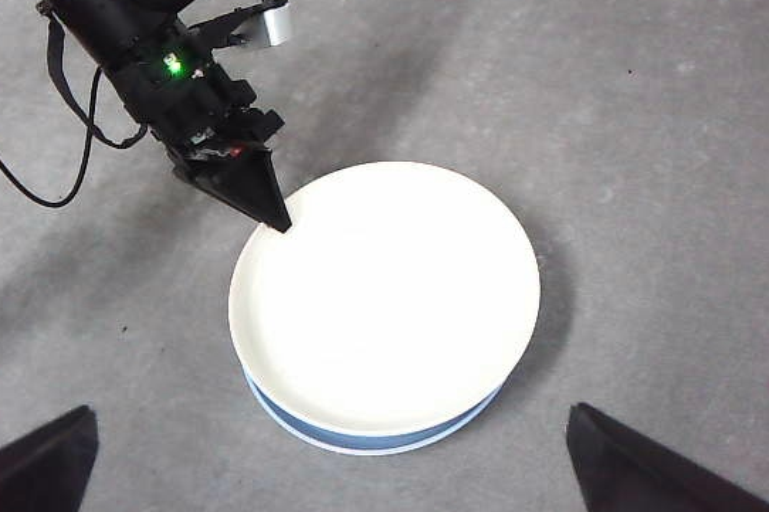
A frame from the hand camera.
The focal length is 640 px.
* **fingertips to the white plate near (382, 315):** 12.1 inches
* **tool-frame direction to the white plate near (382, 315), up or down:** down
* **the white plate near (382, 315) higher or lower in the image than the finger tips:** higher
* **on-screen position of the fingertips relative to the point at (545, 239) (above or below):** below
